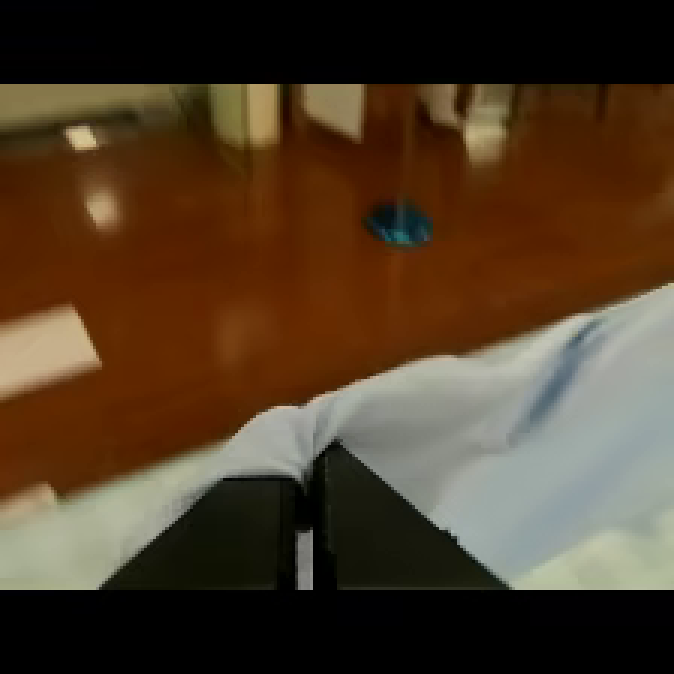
From the viewpoint of this photo, pixel [645, 549] is 77.7cm away.
From where the picture was taken, pixel [34, 570] is about 72.5cm away.
Pixel [139, 497] sits 78.7cm from the camera.
In camera coordinates, pixel [591, 555] has a depth of 76.9cm.
Pixel [173, 479] has a depth from the camera of 80.3cm.
Measured in 3D, the distance from pixel [139, 497] to pixel [34, 570] is 12.5cm.
